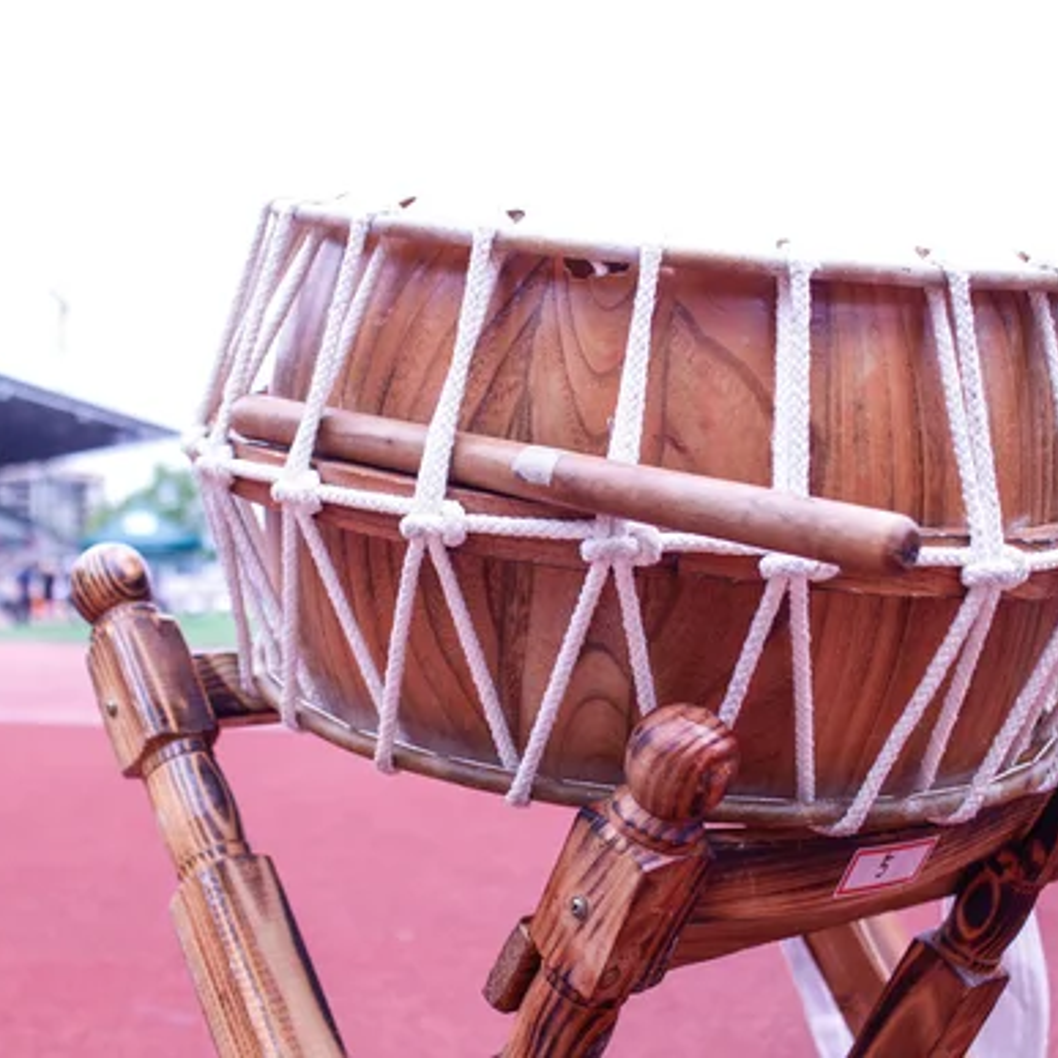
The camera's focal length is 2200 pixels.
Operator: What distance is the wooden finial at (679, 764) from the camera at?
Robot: 1.076 m
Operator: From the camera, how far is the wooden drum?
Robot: 1.133 m
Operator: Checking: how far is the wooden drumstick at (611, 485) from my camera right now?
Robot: 1.059 m
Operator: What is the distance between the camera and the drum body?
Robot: 1.137 m
